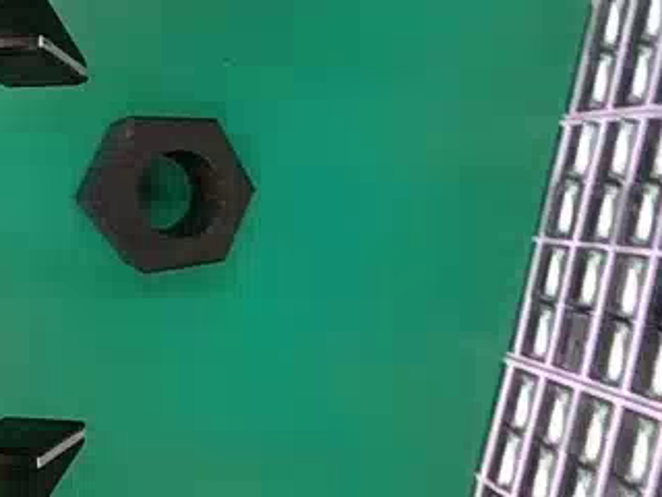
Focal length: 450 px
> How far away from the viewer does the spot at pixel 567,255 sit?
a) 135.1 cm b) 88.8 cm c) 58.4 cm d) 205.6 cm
c
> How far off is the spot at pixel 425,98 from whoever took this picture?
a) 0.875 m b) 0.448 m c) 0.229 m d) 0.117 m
b
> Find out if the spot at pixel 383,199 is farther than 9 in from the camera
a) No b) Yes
b
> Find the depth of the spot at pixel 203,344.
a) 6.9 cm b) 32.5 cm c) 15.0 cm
b
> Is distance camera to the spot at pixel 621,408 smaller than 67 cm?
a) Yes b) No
a
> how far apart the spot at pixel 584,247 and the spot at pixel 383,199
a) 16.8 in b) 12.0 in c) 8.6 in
b
